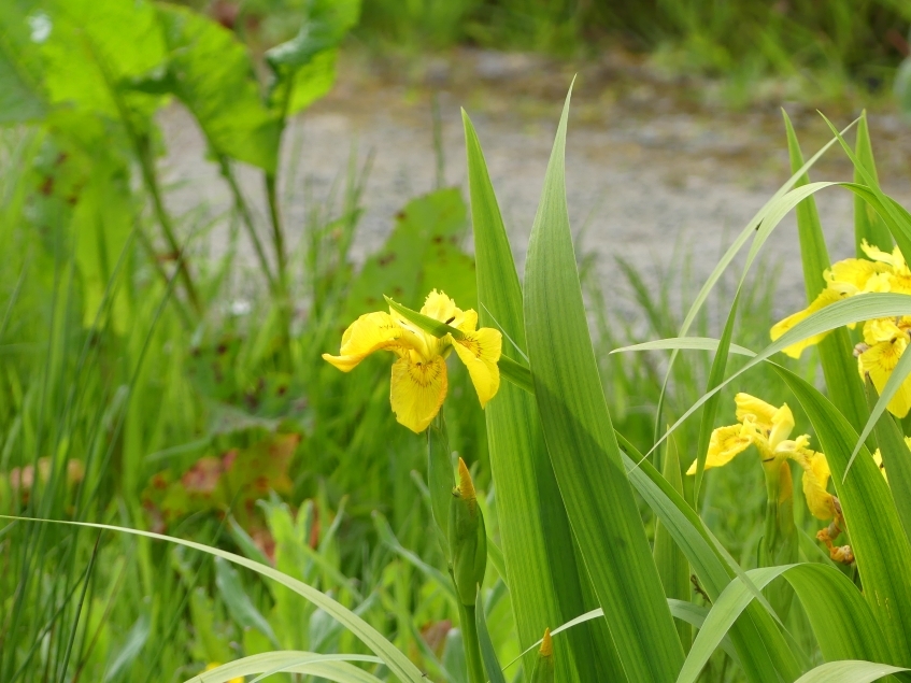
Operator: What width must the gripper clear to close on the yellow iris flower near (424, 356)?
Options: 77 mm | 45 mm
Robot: 77 mm
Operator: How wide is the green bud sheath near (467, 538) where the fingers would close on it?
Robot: 16 mm
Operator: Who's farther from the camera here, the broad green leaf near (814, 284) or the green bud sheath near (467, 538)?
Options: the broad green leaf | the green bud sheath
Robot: the broad green leaf
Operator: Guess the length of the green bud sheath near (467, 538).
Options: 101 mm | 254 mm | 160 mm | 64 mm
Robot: 64 mm
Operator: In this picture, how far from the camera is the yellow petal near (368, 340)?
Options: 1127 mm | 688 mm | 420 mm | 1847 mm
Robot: 688 mm
